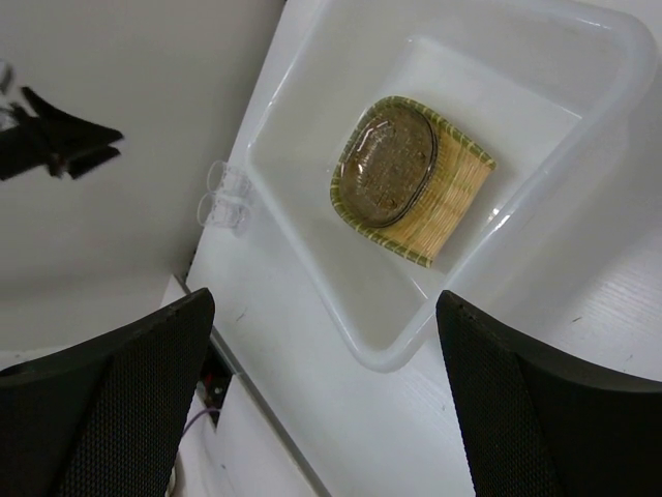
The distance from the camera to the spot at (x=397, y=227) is 47.3 centimetres.
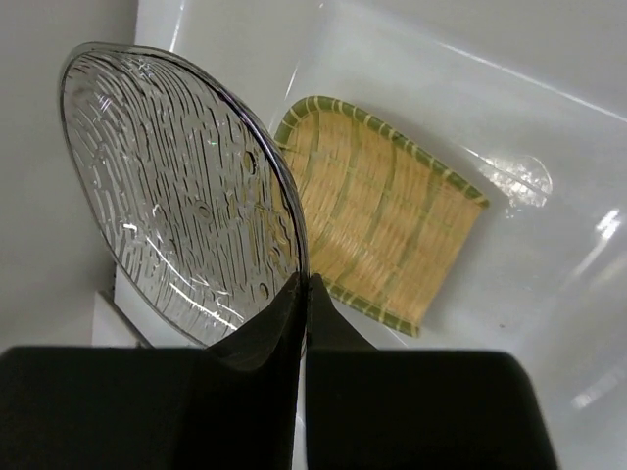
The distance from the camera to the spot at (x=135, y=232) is 19.7 centimetres.
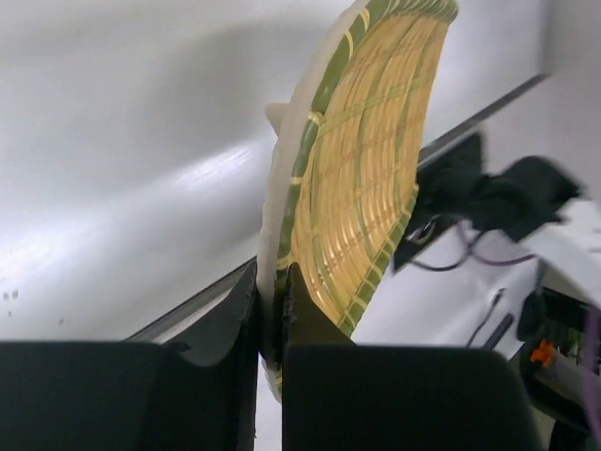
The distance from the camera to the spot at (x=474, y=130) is 54.8 centimetres.
